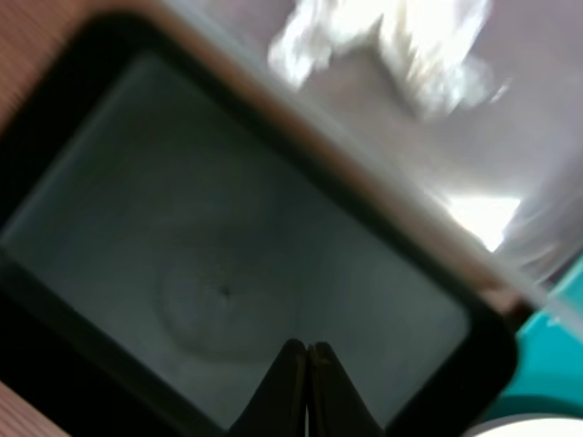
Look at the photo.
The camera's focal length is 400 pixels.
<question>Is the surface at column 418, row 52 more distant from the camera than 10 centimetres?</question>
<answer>Yes</answer>
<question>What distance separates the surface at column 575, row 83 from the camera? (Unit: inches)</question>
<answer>Around 8.5 inches</answer>
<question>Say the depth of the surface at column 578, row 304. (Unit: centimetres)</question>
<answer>Around 22.2 centimetres</answer>
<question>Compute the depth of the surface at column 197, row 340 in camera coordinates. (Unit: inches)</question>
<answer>Around 9.4 inches</answer>
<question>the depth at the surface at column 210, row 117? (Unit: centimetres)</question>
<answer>Around 23.3 centimetres</answer>
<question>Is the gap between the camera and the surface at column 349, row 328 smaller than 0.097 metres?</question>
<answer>No</answer>
